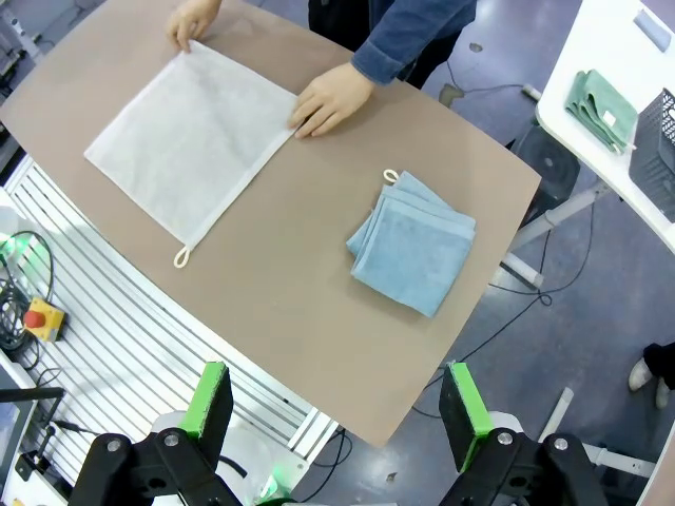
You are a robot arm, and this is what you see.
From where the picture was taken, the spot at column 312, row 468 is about 53.3 inches away.
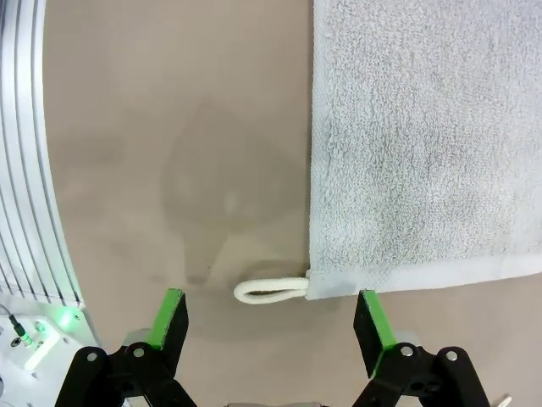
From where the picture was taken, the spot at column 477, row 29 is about 4.1 inches away.
